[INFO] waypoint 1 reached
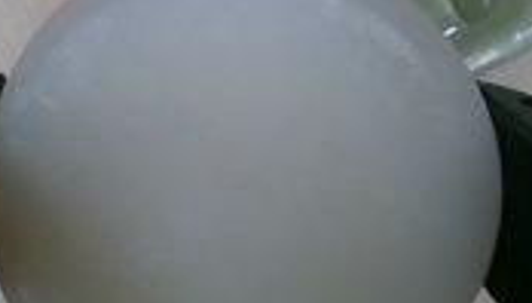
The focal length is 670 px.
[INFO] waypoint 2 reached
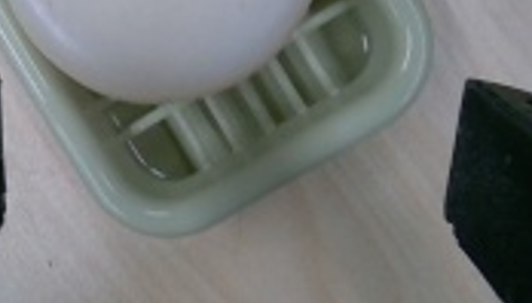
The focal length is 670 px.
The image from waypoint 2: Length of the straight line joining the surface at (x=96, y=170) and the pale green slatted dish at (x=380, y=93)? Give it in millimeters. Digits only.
66
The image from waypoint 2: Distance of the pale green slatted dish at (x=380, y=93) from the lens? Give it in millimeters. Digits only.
152
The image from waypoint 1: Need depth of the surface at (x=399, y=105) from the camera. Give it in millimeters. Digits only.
78
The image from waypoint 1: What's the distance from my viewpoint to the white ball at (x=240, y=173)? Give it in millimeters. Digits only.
76
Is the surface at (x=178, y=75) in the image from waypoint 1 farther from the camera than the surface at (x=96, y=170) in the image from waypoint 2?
No.
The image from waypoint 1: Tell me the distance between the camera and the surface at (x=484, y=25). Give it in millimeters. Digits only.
178
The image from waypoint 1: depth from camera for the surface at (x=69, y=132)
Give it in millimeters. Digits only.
75
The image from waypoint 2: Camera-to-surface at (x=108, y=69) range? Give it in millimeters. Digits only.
128
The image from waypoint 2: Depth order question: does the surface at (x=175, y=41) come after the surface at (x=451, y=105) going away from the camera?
No.
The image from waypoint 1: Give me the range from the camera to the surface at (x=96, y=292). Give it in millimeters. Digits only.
80
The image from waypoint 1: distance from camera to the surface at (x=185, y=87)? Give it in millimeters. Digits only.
74
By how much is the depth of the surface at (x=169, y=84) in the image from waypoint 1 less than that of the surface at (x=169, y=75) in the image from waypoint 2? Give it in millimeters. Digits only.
56
